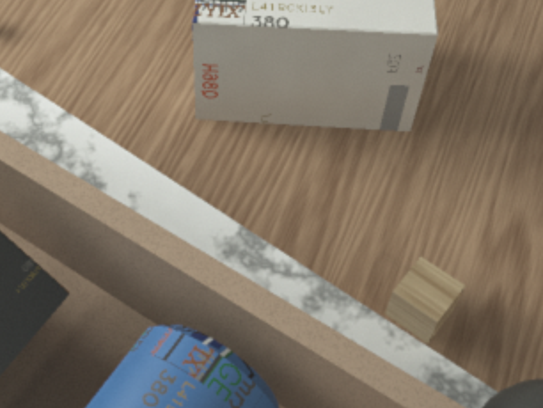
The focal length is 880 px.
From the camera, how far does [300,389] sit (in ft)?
1.243

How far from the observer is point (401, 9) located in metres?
0.440

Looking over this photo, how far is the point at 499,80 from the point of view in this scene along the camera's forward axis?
52.2 cm

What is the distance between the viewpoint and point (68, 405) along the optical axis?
15.74 inches

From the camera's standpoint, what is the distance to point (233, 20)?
43.2cm

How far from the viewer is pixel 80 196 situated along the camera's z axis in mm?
376

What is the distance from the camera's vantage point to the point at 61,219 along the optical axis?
39.4cm

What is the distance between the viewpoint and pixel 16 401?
39.9cm

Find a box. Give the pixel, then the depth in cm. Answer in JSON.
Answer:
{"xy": [313, 31], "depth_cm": 43.3}
